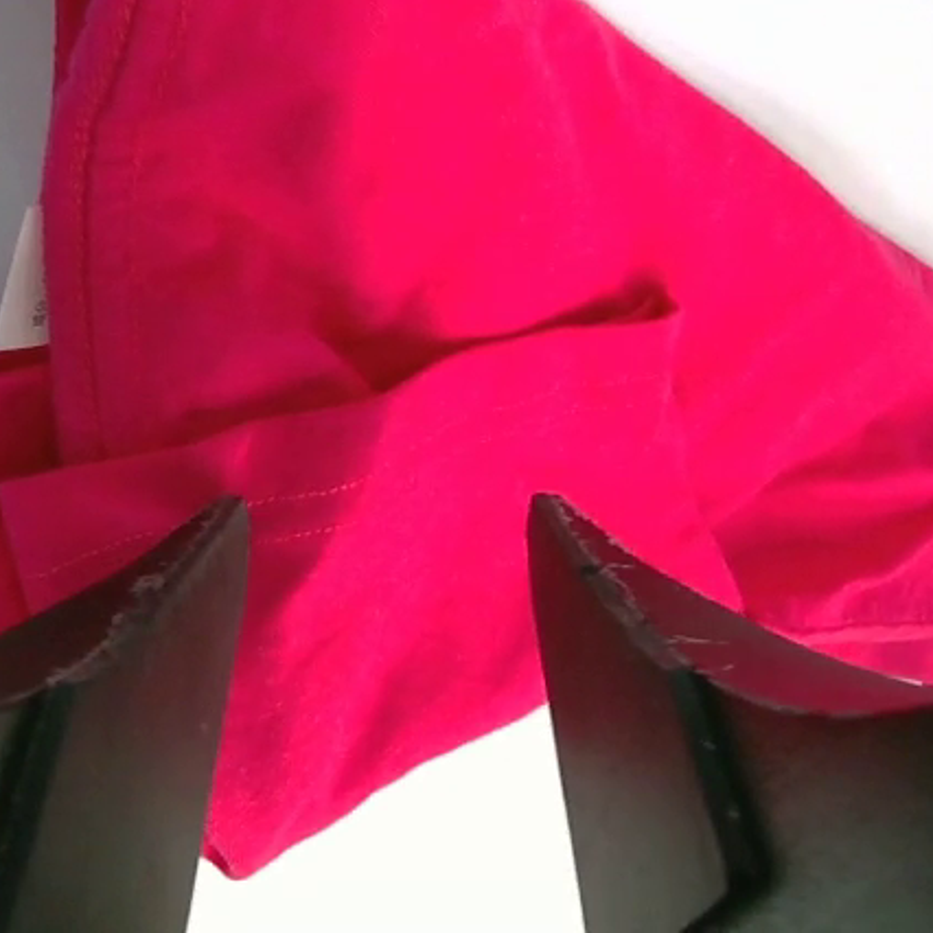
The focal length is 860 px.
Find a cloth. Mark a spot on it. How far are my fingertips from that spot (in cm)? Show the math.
Where the fingertips would meet: at (384, 516), depth ≈ 14.9 cm
Cloth: at (410, 259), depth ≈ 16.2 cm
Ahead = object depth - fingertip depth = 16.2 - 14.9 = 1.3 cm
Right of the fingertips ≈ 0.5 cm
Down from the fingertips ≈ -4.7 cm
Distance = sqrt(ahead^2 + right^2 + down^2) = sqrt(1.3^2 + 0.5^2 + (-4.7)^2) = 4.9 cm
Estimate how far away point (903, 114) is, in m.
0.252
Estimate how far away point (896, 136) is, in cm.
25.5
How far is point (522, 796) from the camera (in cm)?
32.5
